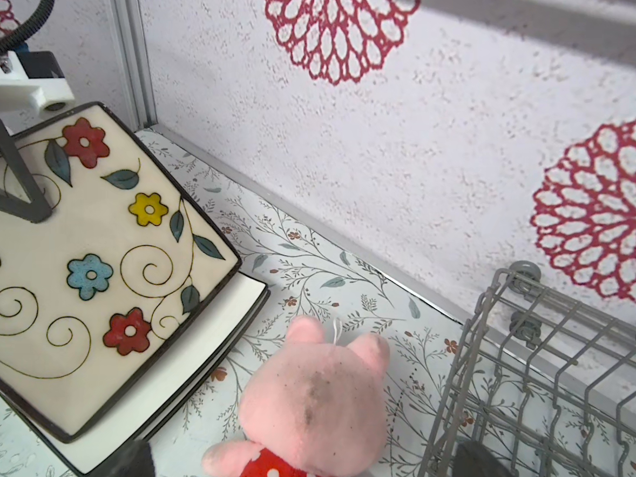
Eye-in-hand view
With the camera turning rightward, would whatever is at the centre of the current view leave the shot earlier or later than the cream flowered plate at (61, 301)?
later
When adding a border on one side to centre the cream flowered plate at (61, 301), which side is left without a border, right or left?
right
